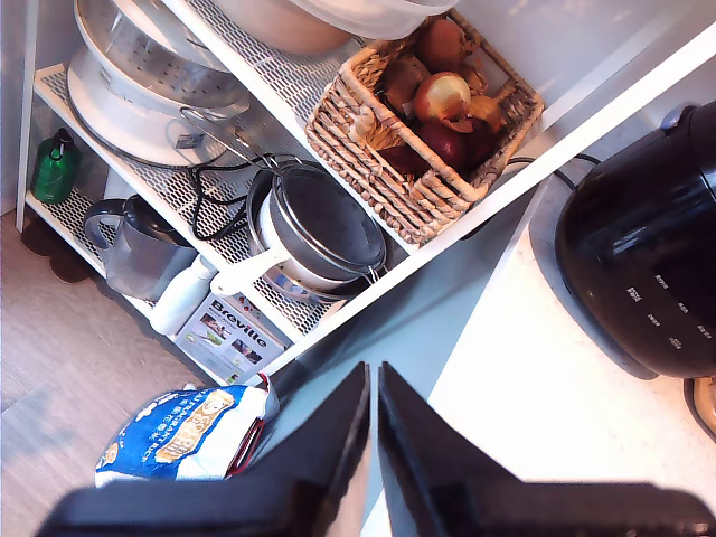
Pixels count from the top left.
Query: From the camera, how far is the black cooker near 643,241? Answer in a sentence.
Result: It's roughly 45.9 cm from the lens.
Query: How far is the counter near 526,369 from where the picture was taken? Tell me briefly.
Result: Roughly 46.3 cm from the viewpoint.
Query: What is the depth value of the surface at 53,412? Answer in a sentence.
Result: I'd estimate 104.1 cm.
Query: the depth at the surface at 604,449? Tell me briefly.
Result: Roughly 47.0 cm.
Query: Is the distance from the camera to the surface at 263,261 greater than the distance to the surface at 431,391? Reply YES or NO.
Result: YES
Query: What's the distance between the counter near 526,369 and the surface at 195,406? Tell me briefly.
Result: Close to 72.0 cm.
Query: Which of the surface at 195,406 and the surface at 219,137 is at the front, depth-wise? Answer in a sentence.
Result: Pretty sure it's the surface at 219,137.
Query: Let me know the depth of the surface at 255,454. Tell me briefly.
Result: Looks like 83.1 cm.
